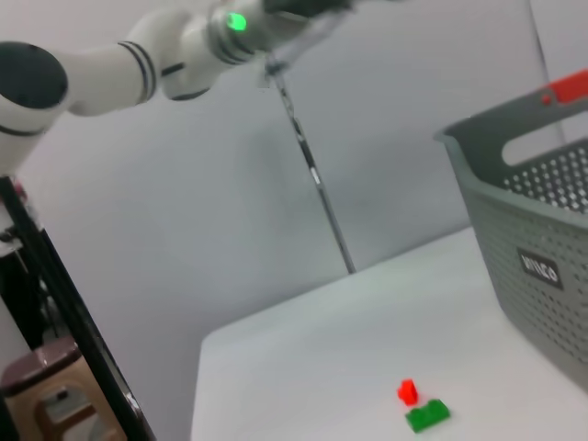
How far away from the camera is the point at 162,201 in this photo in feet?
2.598

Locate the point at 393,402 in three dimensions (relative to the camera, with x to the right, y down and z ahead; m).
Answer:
(0.082, 0.159, 0.492)

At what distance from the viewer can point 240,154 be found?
2.561 feet

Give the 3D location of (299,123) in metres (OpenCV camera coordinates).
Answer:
(0.000, -0.137, 0.775)

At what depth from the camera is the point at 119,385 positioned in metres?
1.271

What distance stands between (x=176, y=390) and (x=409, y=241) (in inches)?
16.80

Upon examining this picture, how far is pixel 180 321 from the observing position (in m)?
0.842

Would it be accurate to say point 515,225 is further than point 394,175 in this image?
No

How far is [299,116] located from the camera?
0.773m

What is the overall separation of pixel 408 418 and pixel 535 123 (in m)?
0.311

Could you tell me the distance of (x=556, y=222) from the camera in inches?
13.31

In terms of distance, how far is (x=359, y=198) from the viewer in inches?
31.93

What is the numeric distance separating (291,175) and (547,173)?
1.140 feet

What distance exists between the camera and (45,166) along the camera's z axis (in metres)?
0.770

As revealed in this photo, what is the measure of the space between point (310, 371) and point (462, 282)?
0.695 feet

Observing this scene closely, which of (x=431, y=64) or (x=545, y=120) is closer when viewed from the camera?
(x=545, y=120)

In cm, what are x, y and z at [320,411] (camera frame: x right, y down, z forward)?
(1.9, 17.7, 52.3)

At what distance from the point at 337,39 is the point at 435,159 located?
220 millimetres

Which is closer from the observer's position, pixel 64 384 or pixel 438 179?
pixel 438 179

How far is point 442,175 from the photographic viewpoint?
0.813 meters

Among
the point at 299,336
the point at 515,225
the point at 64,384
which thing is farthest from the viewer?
the point at 64,384

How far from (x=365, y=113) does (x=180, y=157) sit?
265mm

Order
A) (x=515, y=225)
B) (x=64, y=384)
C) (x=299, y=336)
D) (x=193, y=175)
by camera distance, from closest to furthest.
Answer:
(x=515, y=225)
(x=299, y=336)
(x=193, y=175)
(x=64, y=384)
